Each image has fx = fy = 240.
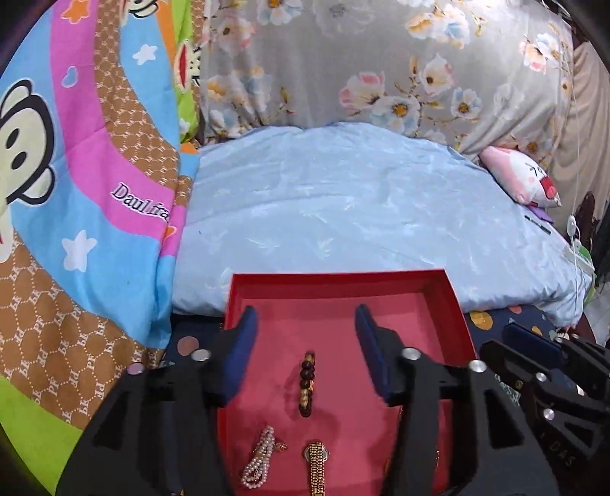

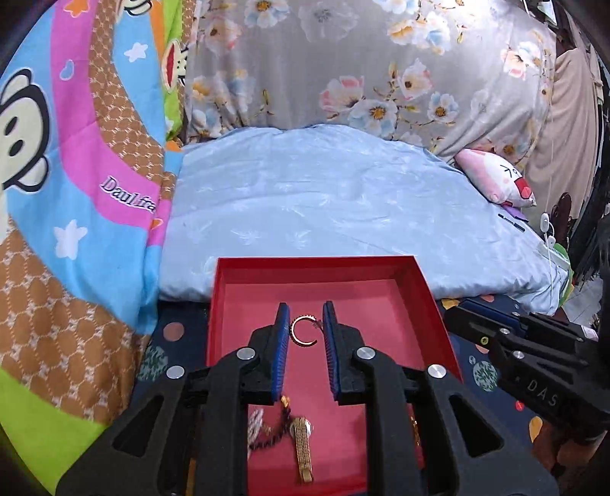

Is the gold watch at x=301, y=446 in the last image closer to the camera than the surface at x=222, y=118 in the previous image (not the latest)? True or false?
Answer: True
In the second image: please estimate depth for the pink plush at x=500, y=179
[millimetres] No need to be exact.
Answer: 708
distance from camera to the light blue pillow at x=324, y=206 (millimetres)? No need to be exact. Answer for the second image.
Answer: 461
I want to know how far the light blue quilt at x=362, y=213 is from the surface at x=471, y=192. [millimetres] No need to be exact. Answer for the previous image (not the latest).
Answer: 485
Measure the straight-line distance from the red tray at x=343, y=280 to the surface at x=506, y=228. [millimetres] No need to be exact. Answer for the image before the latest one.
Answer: 543
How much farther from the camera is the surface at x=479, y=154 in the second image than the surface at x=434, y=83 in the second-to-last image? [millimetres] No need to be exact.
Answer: 146
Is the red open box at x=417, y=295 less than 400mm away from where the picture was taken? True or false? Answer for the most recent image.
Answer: True
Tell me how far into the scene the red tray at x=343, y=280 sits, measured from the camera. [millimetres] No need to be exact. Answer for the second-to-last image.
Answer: 243
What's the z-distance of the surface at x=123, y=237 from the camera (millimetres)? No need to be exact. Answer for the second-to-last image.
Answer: 255
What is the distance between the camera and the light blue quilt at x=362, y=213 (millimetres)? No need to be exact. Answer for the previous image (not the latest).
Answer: 424
